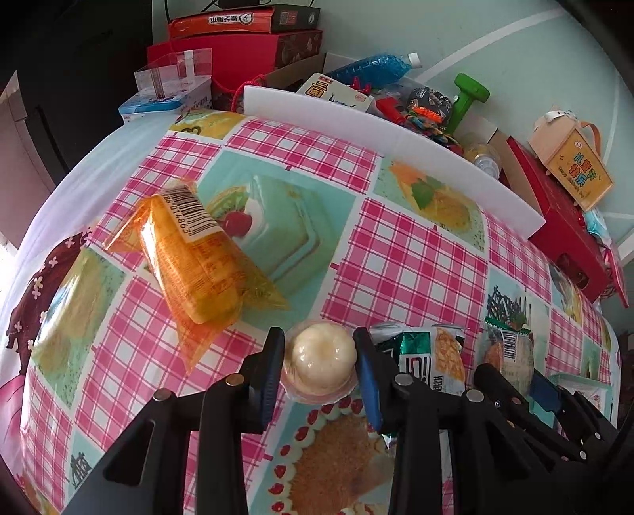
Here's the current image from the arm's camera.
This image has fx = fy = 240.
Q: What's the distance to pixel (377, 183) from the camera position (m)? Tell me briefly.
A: Pixel (377, 183) is at a depth of 0.182 metres.
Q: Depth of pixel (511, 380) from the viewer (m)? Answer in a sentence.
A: The distance between the camera and pixel (511, 380) comes out to 0.121 metres.
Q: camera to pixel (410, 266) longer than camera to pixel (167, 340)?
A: yes
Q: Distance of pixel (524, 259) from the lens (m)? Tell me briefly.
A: From the lens, pixel (524, 259) is about 0.191 metres away.
